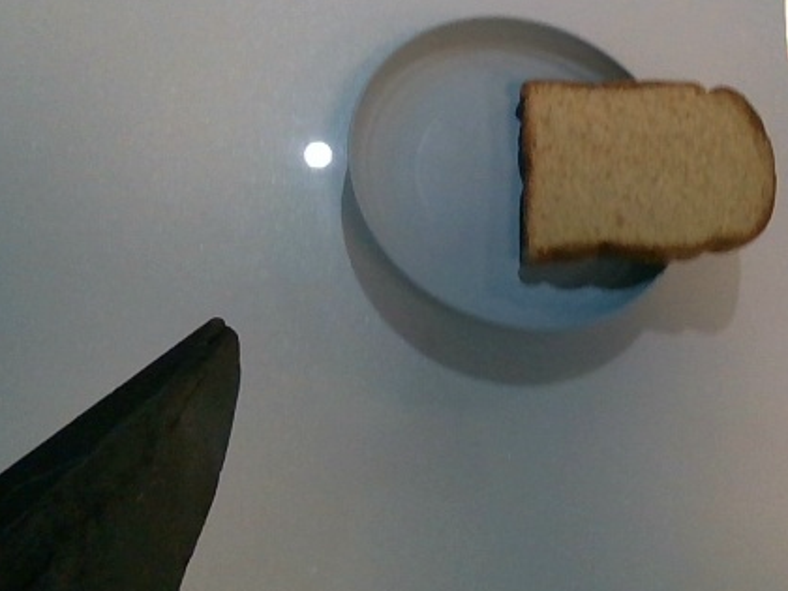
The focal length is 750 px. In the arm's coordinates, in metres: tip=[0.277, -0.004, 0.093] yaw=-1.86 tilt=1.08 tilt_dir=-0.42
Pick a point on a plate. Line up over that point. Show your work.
Plate: at (428, 166)
Going straight down, the gripper lands at: (327, 546)
Gap right in the picture ≈ 0.033 m
Gap up in the picture ≈ 0.192 m
Picture right, in the arm's axes = (cos(yaw), sin(yaw)) = (cos(-1.86), sin(-1.86)) = (-0.285, -0.958)
Picture up, in the arm's axes = (-sin(yaw), cos(yaw)) = (0.958, -0.285)
Move = gap right × picture right + gap up × picture up = 0.033 × (-0.285, -0.958) + 0.192 × (0.958, -0.285) = (0.175, -0.086) m
New position = tip + move = (0.277, -0.004) + (0.175, -0.086) = (0.452, -0.090) m
Distance to move = √(0.175² + (-0.086)²) = 0.195 m
Lined up already (within 0.02 m)? 0.195 ≥ 0.02, so no
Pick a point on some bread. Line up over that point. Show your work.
Bread: at (644, 169)
Going straight down, the gripper lands at: (327, 546)
Gap right in the picture ≈ 0.144 m
Gap up in the picture ≈ 0.188 m
Picture right, in the arm's axes = (cos(yaw), sin(yaw)) = (cos(-1.86), sin(-1.86)) = (-0.285, -0.958)
Picture up, in the arm's axes = (-sin(yaw), cos(yaw)) = (0.958, -0.285)
Move = gap right × picture right + gap up × picture up = 0.144 × (-0.285, -0.958) + 0.188 × (0.958, -0.285) = (0.139, -0.192) m
New position = tip + move = (0.277, -0.004) + (0.139, -0.192) = (0.416, -0.196) m
Distance to move = √(0.139² + (-0.192)²) = 0.237 m
Lined up already (within 0.02 m)? 0.237 ≥ 0.02, so no
